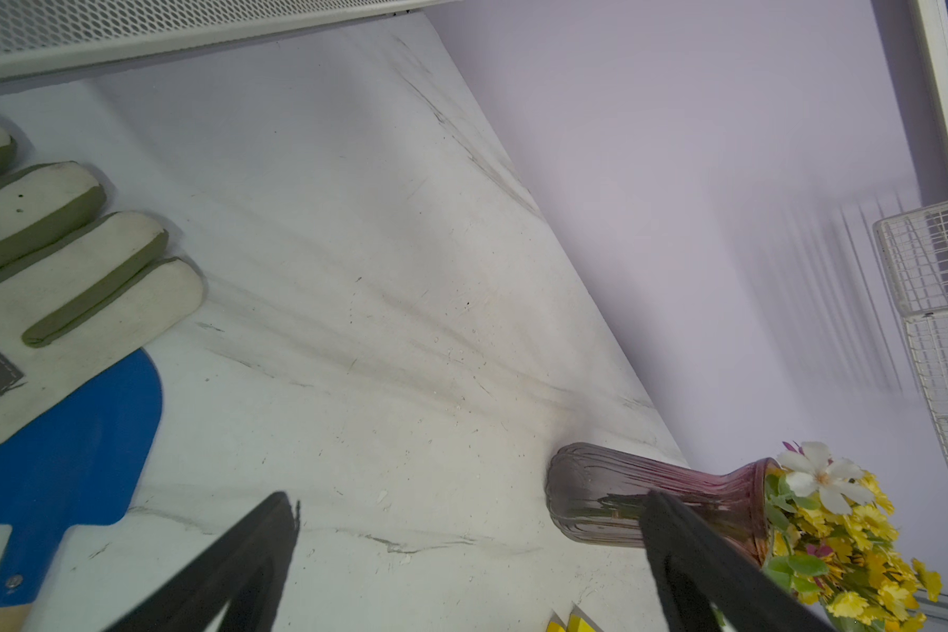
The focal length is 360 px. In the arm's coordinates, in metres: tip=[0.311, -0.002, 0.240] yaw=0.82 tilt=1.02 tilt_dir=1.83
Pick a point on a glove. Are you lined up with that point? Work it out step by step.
Glove: pixel (80, 293)
Spot straight below the gripper: (269, 471)
Offset right in the picture ≈ -0.119 m
Offset up in the picture ≈ 0.095 m
Picture right, in the arm's axes = (cos(yaw), sin(yaw)) = (cos(0.82), sin(0.82)) = (0.682, 0.731)
Picture up, in the arm's axes = (-sin(yaw), cos(yaw)) = (-0.731, 0.682)
Move = offset right · picture right + offset up · picture up = -0.119 · (0.682, 0.731) + 0.095 · (-0.731, 0.682) = (-0.151, -0.022) m
Target = tip + move = (0.311, -0.002) + (-0.151, -0.022) = (0.160, -0.024) m
Length of the move = √((-0.151)² + (-0.022)²) = 0.153 m
Lined up (within 0.02 m)? 0.153 ≥ 0.02, so no
